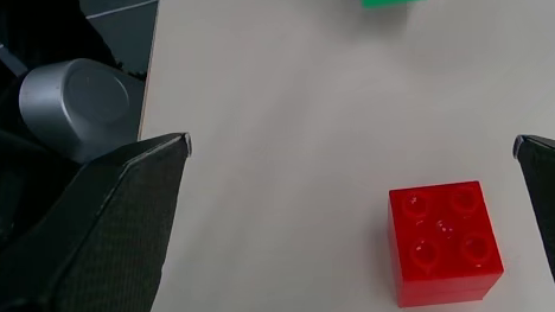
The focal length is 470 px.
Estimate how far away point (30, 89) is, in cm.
34.9
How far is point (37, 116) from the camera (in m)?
0.34
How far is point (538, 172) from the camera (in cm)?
9.3
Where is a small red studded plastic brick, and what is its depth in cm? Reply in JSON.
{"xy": [445, 254], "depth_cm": 13.8}
